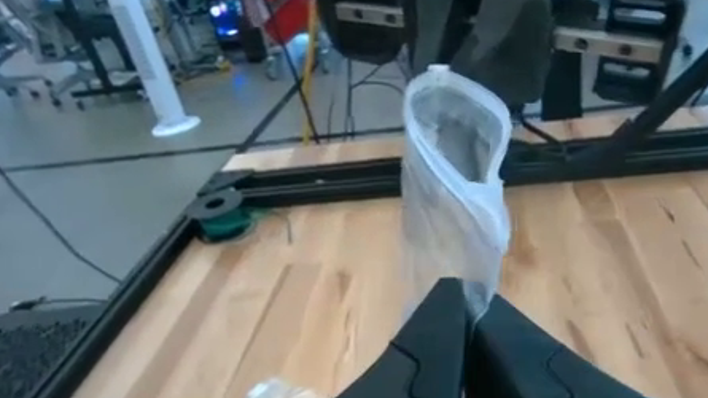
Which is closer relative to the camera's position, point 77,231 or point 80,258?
point 80,258

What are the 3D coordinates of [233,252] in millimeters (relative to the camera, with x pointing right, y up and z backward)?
(-135, -61, -607)

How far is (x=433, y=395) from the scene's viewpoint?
59 millimetres

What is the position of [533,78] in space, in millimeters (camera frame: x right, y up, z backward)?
(84, 56, -234)

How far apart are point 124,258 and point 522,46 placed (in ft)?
7.216

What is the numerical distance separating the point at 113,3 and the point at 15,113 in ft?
6.722

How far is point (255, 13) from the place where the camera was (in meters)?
3.718

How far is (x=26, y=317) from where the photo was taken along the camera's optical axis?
0.861 m

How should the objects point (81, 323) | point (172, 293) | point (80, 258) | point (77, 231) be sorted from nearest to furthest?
point (172, 293), point (81, 323), point (80, 258), point (77, 231)

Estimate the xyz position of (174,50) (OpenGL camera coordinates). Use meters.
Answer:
(-1.285, 1.077, -3.961)

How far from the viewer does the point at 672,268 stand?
422 millimetres

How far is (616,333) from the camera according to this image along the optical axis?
378 mm

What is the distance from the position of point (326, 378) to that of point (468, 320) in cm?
35.2

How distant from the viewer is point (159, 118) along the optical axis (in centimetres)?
350.5

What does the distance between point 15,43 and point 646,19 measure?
4.786 meters

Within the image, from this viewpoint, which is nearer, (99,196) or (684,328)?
(684,328)

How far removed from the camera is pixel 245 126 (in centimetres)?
325.9

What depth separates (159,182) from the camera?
2.773m

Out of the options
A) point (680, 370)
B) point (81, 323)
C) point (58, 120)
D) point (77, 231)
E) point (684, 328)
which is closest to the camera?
point (680, 370)

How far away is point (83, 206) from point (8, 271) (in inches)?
19.70

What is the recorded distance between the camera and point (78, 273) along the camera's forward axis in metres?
2.146

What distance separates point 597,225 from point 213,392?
39.0 centimetres

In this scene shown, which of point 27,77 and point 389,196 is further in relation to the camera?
point 27,77
